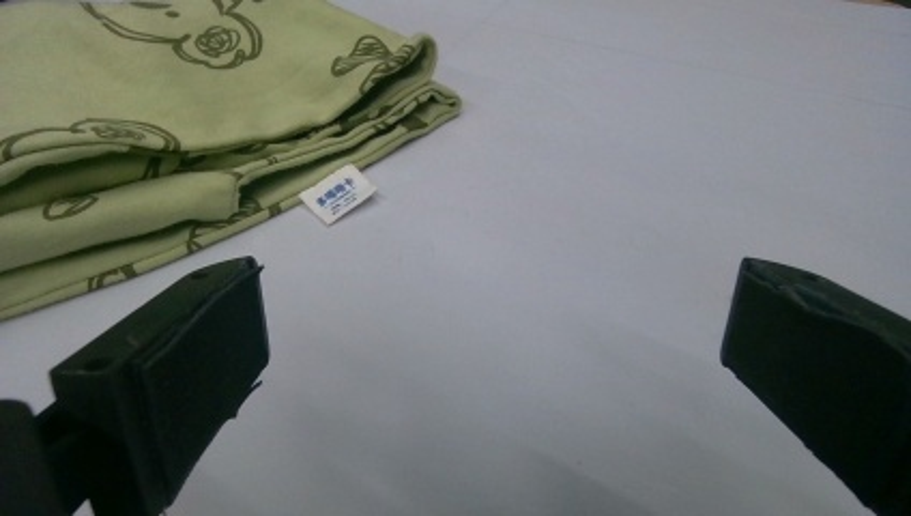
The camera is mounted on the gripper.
Q: Measured from the camera, what are the coordinates of the small white label along x right, y down, z forward? Please use centimeters.
A: (-4.8, -2.5, 18.9)
